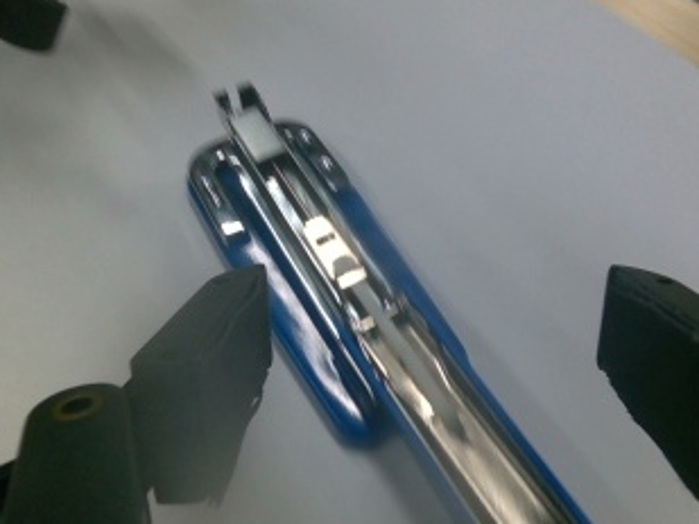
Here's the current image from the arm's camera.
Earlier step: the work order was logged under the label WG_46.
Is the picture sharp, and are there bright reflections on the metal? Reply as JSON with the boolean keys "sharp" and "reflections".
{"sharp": false, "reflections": true}
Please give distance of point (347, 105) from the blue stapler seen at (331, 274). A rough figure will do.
12 centimeters or so.
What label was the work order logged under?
It was WG_46.
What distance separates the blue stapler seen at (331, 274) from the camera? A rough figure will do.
Its depth is about 15 centimeters.
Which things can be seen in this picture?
There is an open blue stapler on a pale surface, dark gripper fingers, and a bit of light wood-coloured surface in a corner.
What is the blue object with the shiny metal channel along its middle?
It is a stapler that has been opened up.
